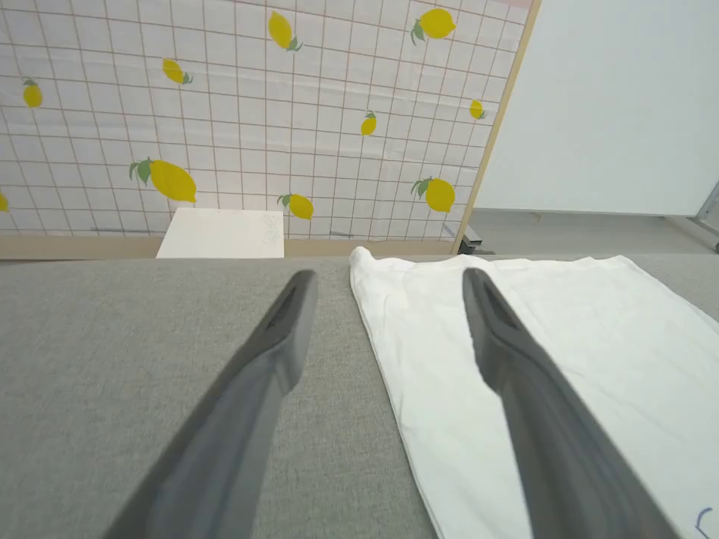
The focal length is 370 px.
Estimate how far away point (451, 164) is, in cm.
86.6
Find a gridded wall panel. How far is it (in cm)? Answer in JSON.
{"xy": [195, 111], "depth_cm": 68.4}
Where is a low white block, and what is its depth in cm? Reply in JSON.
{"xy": [222, 233], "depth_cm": 74.0}
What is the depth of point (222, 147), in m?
0.732
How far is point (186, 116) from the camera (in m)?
0.685
